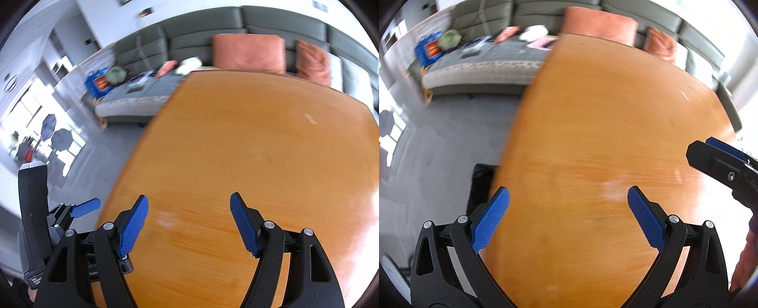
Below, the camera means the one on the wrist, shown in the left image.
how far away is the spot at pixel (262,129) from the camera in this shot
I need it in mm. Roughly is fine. 253 millimetres
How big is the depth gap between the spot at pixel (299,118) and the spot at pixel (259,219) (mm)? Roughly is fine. 164 millimetres
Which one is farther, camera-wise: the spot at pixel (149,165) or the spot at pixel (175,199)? the spot at pixel (149,165)
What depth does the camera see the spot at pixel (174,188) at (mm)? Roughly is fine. 237 millimetres
